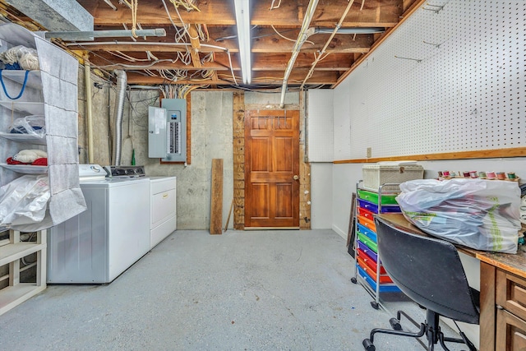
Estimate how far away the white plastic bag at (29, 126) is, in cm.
158.7
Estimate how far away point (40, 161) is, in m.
1.604
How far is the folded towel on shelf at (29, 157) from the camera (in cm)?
159.9
